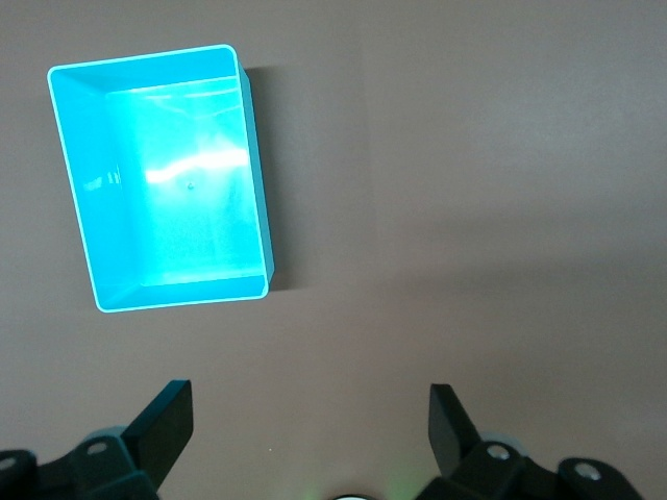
1. What is the depth value of pixel <272, 146> in cm? Number only.
60.3
2. Estimate depth: pixel <535, 143>. Measure in cm. Number only.
59.2
3. Is pixel <275, 117> in excess of 40 centimetres from the lens?
Yes.
4. What's the depth to the bin near <178, 198> in cm? Number only.
62.2
